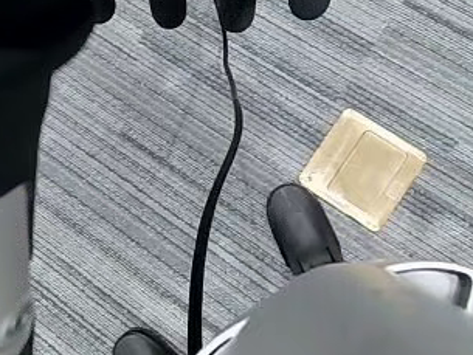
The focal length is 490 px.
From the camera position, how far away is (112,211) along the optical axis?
0.632 meters

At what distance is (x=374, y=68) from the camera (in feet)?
2.017

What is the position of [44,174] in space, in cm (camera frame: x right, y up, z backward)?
(-26.1, 0.4, -64.5)

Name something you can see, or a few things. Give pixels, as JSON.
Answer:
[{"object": "brass floor plate", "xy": [362, 166]}]

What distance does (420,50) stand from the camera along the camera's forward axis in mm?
614

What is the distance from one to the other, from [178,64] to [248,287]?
0.295m

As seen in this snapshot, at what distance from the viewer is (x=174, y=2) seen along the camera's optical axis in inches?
6.64

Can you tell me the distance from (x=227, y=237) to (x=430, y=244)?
238 mm

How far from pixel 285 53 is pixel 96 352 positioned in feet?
1.477

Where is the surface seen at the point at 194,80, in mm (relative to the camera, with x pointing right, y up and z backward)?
(-54, 127, -623)

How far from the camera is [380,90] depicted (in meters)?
0.614

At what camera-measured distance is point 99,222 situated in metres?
0.634

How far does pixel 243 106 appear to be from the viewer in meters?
0.621

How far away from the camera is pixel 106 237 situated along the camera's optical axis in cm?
63.2

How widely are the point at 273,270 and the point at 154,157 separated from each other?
0.671 ft
